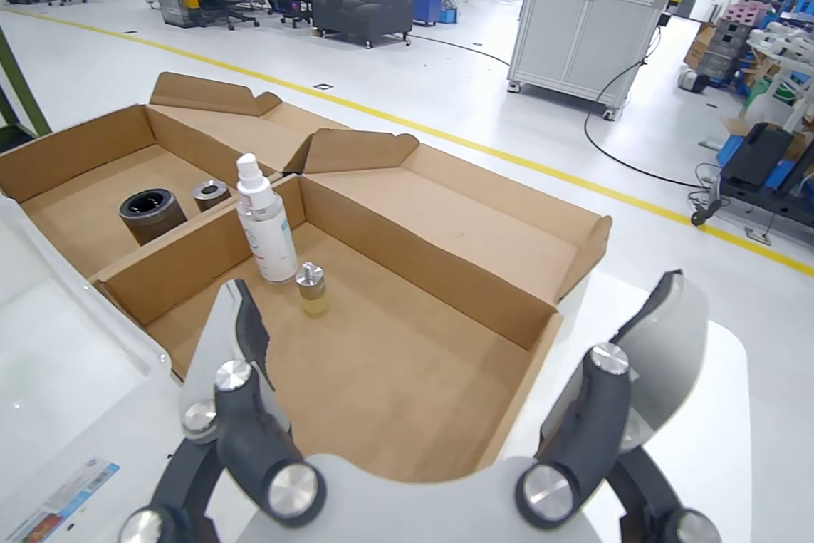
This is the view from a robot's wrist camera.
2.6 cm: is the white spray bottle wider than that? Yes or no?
yes

